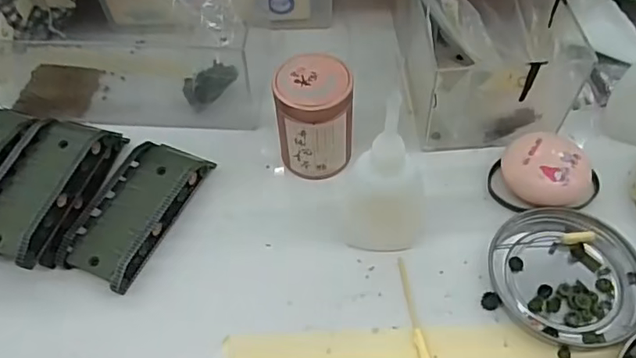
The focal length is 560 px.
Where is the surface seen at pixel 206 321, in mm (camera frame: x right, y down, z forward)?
(-59, 76, 296)

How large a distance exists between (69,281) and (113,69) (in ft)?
0.55

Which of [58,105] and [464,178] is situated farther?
[58,105]

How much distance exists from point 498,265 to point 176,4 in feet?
0.82

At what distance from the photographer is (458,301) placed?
0.973ft

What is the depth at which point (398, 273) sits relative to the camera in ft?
1.01

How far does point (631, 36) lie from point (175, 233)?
345mm

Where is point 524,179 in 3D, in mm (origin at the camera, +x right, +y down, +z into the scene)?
(118, 0, 319)

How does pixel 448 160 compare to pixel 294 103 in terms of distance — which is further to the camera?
pixel 448 160

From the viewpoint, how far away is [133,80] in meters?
0.40

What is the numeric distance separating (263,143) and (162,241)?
0.305 ft

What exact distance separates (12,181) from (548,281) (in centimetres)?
30.3

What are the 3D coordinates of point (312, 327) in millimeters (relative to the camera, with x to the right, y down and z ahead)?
(-3, 78, 293)

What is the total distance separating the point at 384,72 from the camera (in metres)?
0.40

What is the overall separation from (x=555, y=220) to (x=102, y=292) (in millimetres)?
258

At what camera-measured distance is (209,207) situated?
1.120 ft

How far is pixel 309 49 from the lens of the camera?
1.363ft

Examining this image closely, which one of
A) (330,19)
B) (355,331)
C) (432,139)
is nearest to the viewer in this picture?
(355,331)

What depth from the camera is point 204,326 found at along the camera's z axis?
295 mm

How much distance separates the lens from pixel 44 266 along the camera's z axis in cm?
31.2

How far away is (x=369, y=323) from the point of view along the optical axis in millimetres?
293

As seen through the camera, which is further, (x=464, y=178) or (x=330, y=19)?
(x=330, y=19)

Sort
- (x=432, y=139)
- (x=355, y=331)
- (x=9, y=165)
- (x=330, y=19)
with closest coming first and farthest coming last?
(x=355, y=331) → (x=9, y=165) → (x=432, y=139) → (x=330, y=19)
